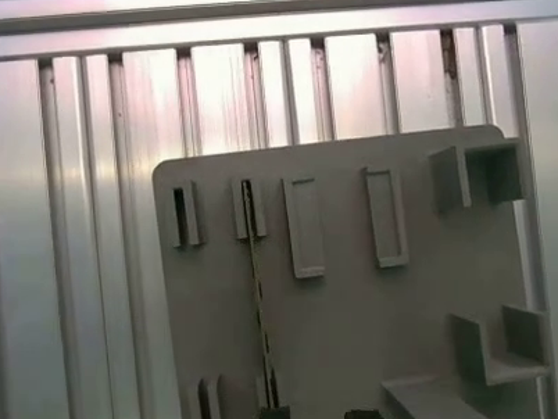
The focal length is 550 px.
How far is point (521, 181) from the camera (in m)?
0.286
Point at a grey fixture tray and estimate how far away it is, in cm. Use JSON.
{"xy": [387, 243], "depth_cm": 30.9}
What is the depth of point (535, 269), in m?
0.331
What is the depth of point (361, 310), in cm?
31.6
